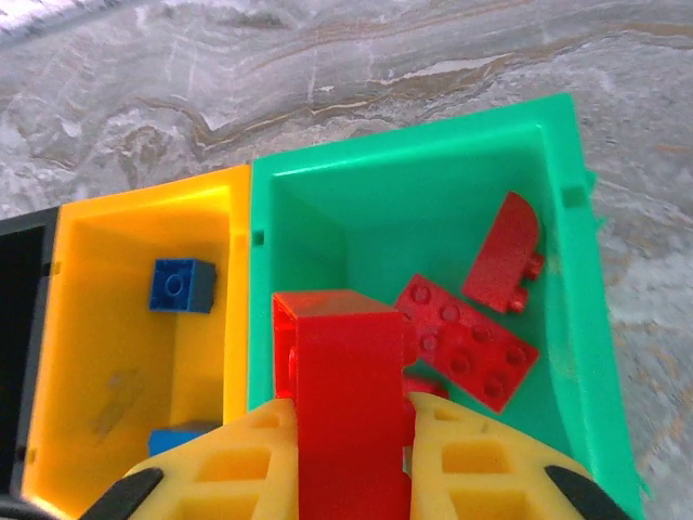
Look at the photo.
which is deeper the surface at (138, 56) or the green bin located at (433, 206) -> The surface at (138, 56)
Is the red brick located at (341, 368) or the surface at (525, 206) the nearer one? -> The red brick located at (341, 368)
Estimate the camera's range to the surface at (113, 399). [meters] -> About 0.225m
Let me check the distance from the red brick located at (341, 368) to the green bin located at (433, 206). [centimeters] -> About 14.2cm
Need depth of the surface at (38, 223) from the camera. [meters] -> About 0.231m
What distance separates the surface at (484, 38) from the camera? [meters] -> About 0.230m
